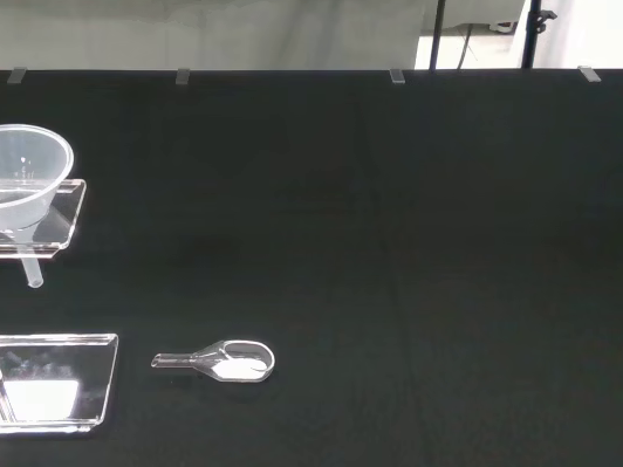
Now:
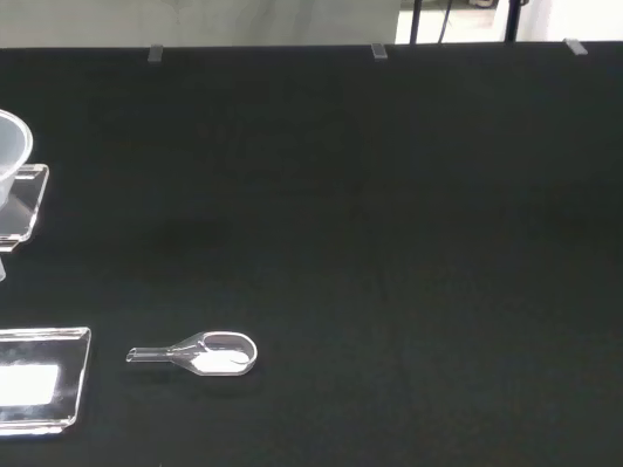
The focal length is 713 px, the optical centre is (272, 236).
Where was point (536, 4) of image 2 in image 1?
[554, 31]
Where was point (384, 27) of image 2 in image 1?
[403, 53]
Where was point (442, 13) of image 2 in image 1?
[462, 39]
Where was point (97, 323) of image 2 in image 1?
[124, 329]
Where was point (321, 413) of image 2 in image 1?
[335, 419]
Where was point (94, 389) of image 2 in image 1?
[120, 391]
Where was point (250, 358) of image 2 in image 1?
[267, 366]
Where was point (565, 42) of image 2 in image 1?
[579, 70]
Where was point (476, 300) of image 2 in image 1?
[485, 316]
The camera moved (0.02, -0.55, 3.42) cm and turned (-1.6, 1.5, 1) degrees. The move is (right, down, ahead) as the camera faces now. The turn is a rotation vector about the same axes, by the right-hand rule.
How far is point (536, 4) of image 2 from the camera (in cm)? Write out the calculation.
In image 1: (554, 31)
Lens distortion: small
Without the rotation = (554, 31) rotated by (1.6, -1.5, -1) degrees = (531, 7)
Shift in x = 531 − 536 = -5 px, too small to triangulate
Depth by eye ≈ 147.9 cm
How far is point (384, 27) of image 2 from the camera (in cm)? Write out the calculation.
In image 1: (403, 53)
Lens distortion: small
Without the rotation = (403, 53) rotated by (1.6, -1.5, -1) degrees = (381, 30)
Shift in x = 381 − 384 = -3 px, too small to triangulate
Depth by eye ≈ 137.5 cm
